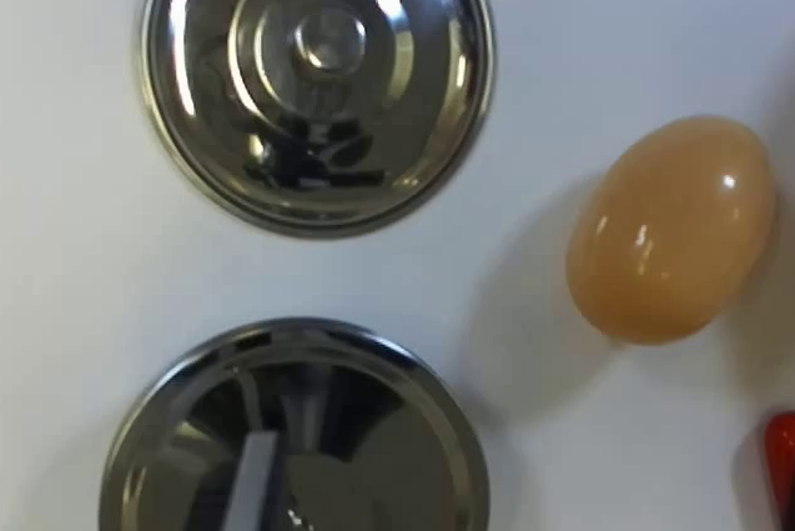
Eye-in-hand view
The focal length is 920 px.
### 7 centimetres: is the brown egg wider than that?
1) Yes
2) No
2

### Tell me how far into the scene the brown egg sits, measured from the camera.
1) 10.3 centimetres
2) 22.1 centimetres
2

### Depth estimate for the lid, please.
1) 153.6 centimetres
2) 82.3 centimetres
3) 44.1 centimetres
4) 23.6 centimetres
4

